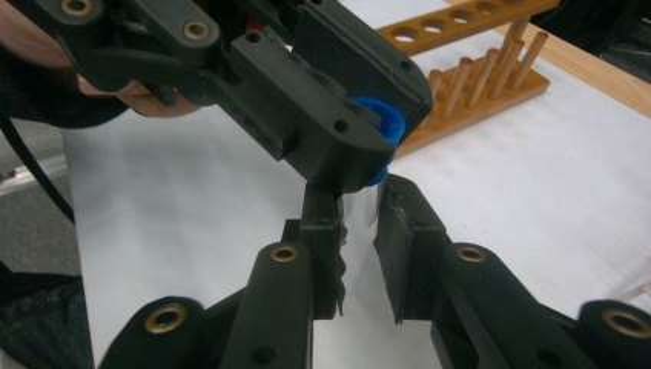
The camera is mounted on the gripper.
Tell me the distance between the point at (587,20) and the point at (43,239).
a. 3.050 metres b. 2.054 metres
b
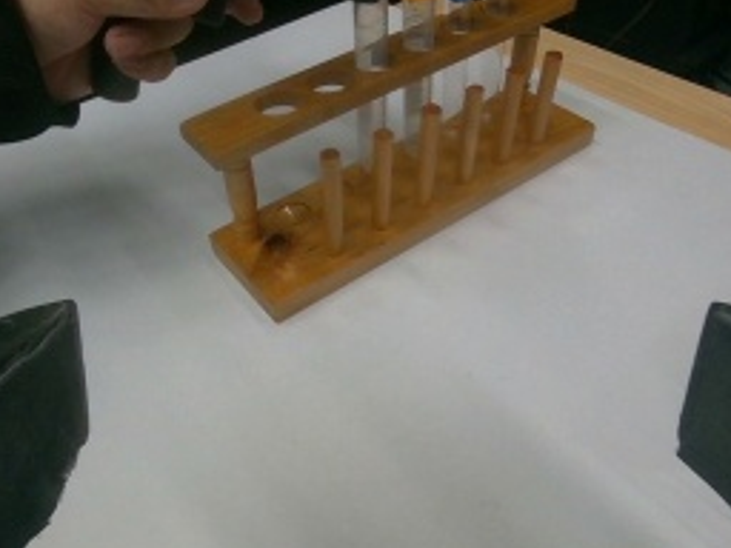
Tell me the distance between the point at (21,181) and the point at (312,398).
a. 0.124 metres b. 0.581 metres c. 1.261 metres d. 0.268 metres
d
